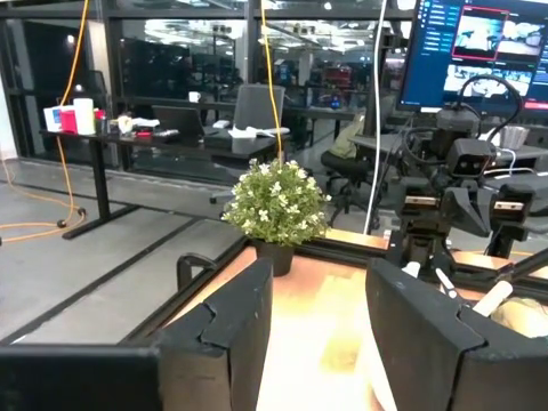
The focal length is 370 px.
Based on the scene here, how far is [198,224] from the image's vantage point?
3223 millimetres

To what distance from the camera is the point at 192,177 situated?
4.345 meters

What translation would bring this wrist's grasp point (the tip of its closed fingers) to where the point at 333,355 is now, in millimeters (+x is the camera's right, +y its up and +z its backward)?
(74, -199, -424)

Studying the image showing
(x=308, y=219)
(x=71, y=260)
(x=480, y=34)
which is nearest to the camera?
(x=308, y=219)

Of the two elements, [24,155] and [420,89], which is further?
[24,155]

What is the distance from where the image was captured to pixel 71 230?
291.6 cm

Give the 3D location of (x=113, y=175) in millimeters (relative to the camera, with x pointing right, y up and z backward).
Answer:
(-1960, 370, -4560)

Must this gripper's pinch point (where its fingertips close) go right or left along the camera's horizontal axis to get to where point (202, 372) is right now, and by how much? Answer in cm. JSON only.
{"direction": "left", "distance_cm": 2.2}

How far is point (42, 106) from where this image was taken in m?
4.714

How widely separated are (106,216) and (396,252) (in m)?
2.911

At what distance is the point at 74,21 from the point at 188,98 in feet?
5.412

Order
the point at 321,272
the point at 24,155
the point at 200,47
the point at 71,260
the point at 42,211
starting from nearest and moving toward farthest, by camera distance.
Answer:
the point at 321,272 → the point at 71,260 → the point at 42,211 → the point at 200,47 → the point at 24,155

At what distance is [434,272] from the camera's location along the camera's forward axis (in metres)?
0.709

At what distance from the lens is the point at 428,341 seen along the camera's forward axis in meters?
0.067

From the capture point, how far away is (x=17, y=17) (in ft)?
14.490

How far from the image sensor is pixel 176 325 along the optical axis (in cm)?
6.5

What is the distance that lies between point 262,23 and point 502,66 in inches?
107.64

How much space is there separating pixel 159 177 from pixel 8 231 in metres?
1.803

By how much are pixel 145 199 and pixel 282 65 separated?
1.918 meters

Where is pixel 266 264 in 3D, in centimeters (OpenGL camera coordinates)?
(-0.2, -1.6, -10.0)

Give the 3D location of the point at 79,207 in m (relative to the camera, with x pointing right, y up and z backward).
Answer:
(-1.797, -0.016, -3.443)

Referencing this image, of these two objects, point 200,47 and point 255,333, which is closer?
point 255,333

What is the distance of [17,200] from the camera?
357.5 centimetres

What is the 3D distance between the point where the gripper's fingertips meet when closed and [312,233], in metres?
0.557

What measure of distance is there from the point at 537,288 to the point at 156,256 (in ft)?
7.820

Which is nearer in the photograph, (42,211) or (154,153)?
(42,211)

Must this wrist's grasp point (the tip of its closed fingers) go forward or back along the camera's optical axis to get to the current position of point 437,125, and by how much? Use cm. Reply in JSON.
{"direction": "forward", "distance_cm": 46.3}
